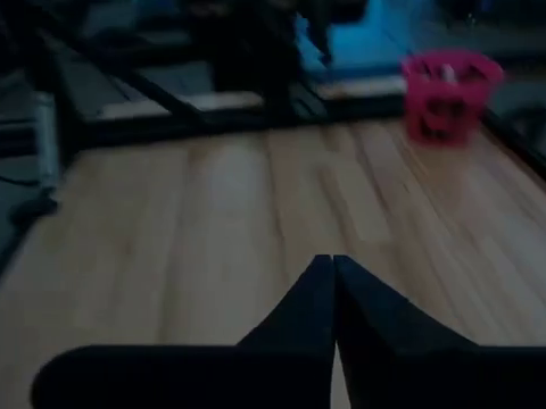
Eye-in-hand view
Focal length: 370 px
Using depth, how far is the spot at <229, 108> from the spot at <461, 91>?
40.2 cm

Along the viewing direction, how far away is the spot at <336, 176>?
54.9 cm

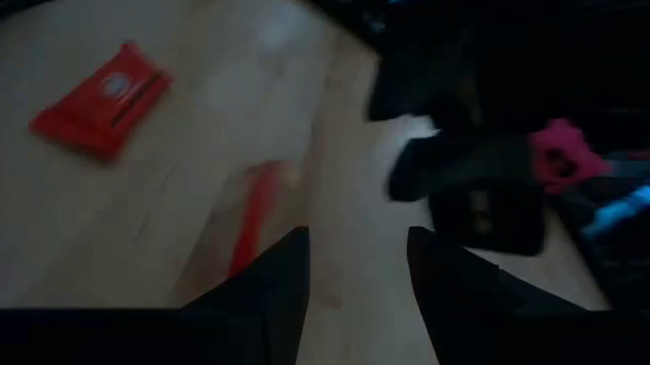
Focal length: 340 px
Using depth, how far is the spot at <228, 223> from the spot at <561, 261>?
49.4 cm

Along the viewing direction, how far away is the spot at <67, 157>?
16.3 cm

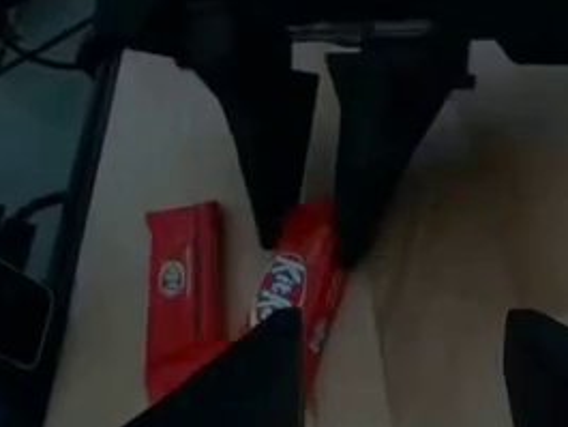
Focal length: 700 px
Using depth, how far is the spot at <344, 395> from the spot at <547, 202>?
9.0 cm

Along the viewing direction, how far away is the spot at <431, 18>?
22.0 cm

